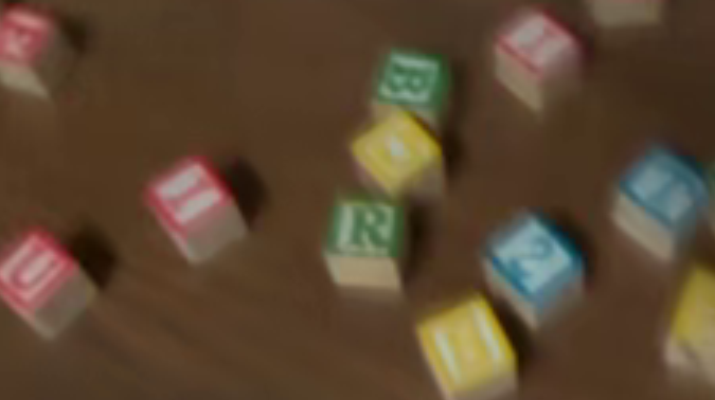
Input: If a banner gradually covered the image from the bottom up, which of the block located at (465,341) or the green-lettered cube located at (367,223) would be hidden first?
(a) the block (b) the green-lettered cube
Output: a
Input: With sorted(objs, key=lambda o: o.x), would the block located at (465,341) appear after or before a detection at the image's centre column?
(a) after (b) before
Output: a
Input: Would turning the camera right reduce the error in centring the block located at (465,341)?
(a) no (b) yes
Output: b
